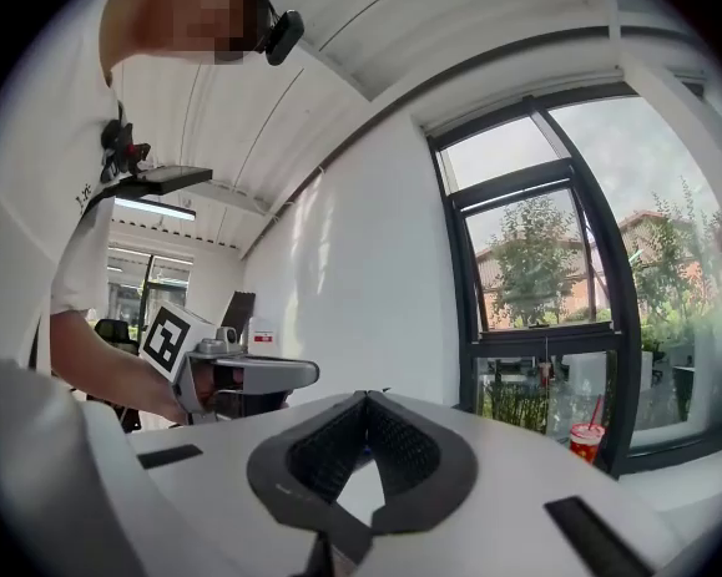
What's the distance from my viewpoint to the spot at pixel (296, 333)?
Roughly 1.51 m.
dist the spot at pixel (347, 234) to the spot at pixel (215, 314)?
Roughly 3.31 m.
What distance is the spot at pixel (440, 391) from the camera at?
Roughly 0.63 m.
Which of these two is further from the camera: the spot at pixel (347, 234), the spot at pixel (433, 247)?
The spot at pixel (347, 234).
